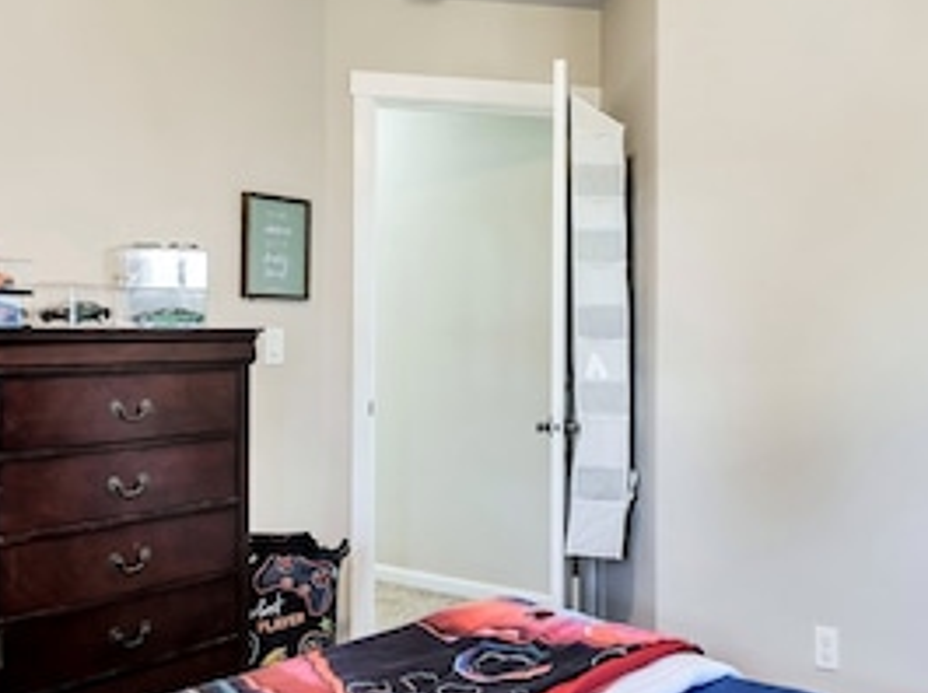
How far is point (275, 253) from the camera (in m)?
3.49
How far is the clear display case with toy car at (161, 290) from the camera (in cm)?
301.0
